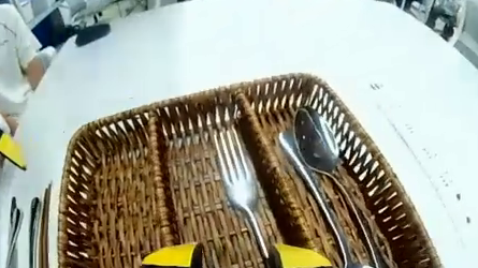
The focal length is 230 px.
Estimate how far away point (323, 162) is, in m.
0.185
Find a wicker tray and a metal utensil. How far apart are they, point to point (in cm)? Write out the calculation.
Wicker tray: pixel (141, 183), depth ≈ 19.5 cm
Metal utensil: pixel (239, 180), depth ≈ 18.9 cm
Difference in the image plane ≈ 8.9 cm
Depth difference = 19.5 - 18.9 = 0.6 cm
Total distance = sqrt(difference in the image plane^2 + depth difference^2) = sqrt(8.9^2 + 0.6^2) = 8.9 cm
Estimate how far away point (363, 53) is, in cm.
33.5
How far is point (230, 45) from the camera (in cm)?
34.5
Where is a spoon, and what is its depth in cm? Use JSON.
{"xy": [316, 139], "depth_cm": 18.8}
